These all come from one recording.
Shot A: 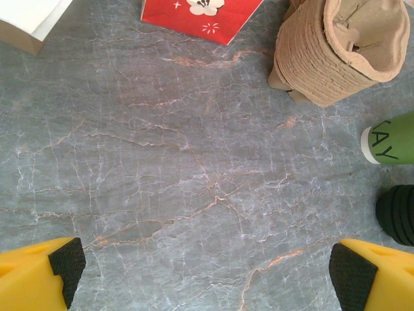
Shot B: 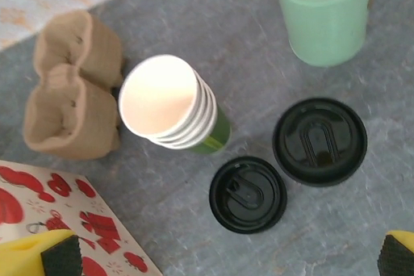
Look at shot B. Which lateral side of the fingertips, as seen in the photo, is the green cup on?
Right.
